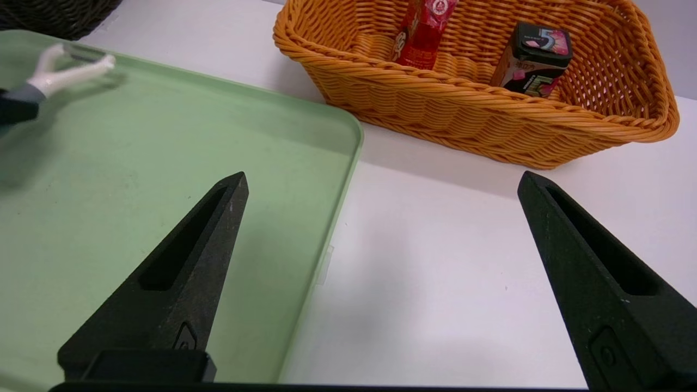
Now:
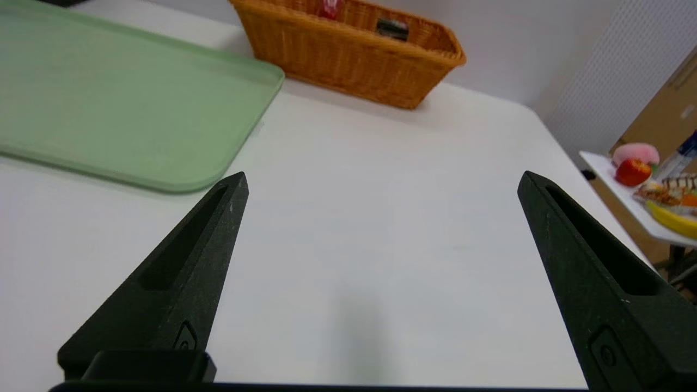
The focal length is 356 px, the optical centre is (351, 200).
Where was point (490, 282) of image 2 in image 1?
out of view
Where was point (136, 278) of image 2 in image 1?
on the gripper
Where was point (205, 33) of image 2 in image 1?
[262, 47]
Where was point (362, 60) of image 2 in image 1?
[481, 120]
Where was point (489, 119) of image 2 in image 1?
[670, 164]
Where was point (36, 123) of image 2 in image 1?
[61, 311]
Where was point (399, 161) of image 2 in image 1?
[528, 309]
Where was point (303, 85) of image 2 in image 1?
[390, 138]
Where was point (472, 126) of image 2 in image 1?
[642, 190]
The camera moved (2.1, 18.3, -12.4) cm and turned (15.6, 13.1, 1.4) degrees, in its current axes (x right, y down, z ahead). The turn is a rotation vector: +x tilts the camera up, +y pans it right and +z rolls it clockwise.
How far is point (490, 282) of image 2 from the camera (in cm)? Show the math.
In image 1: out of view, so can't triangulate
Depth by eye ≈ 25.8 cm
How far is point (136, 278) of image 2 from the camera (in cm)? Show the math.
In image 1: it moves with the camera, so can't triangulate
Depth by eye ≈ 7.8 cm
